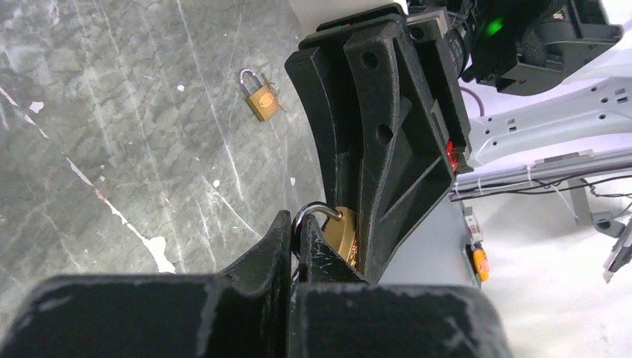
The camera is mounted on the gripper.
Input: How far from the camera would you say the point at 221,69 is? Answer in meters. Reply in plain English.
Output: In camera coordinates, the point at 221,69 has a depth of 0.342 meters.
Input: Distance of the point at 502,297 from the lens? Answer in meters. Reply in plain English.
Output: In this image, the depth of the point at 502,297 is roughly 1.300 meters.
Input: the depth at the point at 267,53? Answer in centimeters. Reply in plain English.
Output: The z-distance from the camera to the point at 267,53 is 40.6 centimeters.
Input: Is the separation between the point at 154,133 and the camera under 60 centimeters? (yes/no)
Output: yes
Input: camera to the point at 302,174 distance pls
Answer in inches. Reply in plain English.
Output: The point at 302,174 is at a depth of 16.0 inches.
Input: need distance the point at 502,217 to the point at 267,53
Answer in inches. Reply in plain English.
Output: The point at 267,53 lies at a distance from the point at 502,217 of about 38.1 inches.
